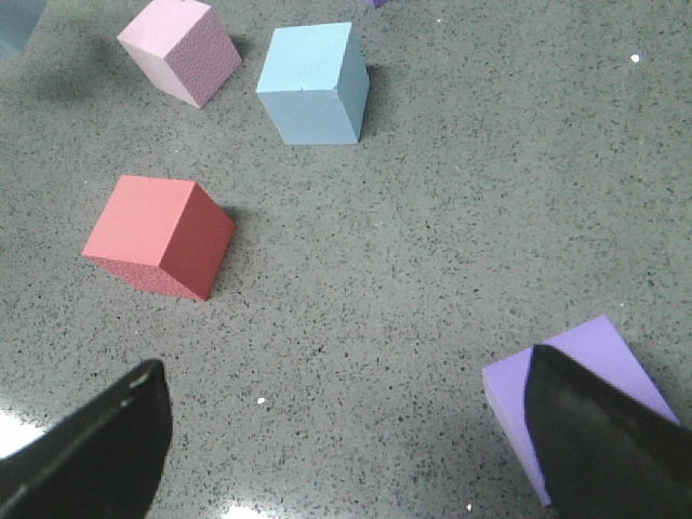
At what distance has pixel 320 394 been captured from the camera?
325 millimetres

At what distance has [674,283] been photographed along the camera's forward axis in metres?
0.299

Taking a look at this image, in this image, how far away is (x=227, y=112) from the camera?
1.491 ft

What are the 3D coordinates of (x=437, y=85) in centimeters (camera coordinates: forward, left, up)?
(40.7, -7.2, 12.3)

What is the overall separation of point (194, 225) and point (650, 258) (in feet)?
0.913

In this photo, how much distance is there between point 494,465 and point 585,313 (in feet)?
0.325

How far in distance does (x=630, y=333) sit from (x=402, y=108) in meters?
0.220

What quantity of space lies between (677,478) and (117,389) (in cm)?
8.7

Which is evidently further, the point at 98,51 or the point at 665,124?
the point at 98,51

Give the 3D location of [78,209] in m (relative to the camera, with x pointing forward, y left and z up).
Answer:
(0.450, 0.222, 0.032)

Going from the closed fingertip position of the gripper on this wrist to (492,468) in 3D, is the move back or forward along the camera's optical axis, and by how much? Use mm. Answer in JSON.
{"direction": "forward", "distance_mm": 166}

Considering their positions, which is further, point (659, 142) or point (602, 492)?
point (659, 142)

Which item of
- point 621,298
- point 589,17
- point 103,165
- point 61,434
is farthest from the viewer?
point 103,165

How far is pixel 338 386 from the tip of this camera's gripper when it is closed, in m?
0.214

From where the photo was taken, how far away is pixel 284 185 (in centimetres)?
40.3

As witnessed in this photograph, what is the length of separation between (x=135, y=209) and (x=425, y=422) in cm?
22.5

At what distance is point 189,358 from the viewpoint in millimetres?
359

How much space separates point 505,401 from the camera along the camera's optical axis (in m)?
0.238

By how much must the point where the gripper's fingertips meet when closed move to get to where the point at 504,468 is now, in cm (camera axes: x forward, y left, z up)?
(16.5, -8.2, -8.4)

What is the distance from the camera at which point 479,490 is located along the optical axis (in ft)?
0.918

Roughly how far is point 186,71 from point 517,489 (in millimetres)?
379

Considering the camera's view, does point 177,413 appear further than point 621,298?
Yes

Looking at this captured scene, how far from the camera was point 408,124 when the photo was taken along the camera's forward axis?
0.398 m

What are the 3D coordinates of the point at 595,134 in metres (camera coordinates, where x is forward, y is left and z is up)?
(0.354, -0.166, 0.074)

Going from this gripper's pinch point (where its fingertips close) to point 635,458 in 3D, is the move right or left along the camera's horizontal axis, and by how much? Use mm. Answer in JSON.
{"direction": "right", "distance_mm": 38}

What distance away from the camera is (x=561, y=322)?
0.306 meters

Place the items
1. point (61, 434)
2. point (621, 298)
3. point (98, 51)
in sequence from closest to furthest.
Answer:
point (61, 434) < point (621, 298) < point (98, 51)
